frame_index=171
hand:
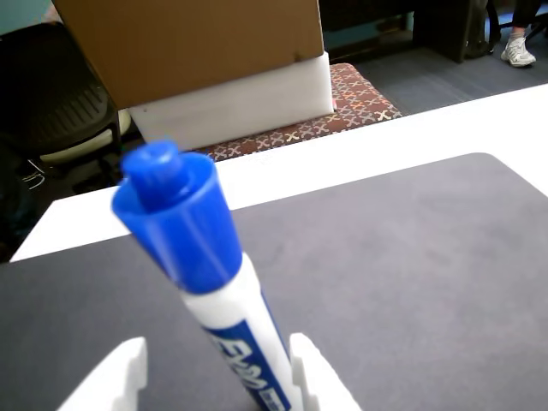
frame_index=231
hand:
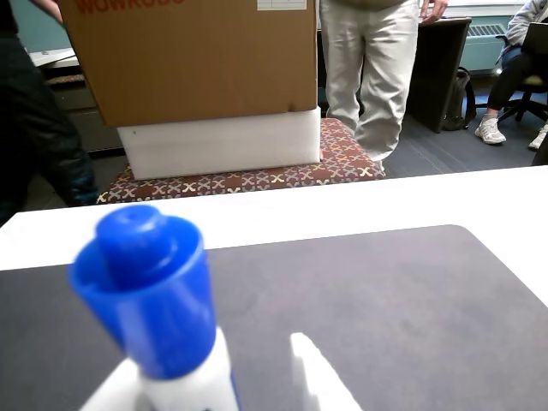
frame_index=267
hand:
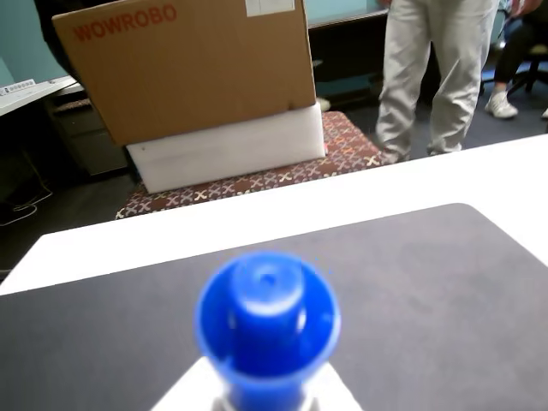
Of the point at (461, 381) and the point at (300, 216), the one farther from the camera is the point at (300, 216).
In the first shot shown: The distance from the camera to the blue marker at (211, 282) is 6 centimetres.
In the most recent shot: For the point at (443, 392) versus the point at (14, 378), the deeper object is the point at (14, 378).
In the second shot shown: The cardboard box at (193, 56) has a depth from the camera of 50 centimetres.
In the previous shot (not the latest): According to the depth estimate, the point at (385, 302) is 17 centimetres from the camera.
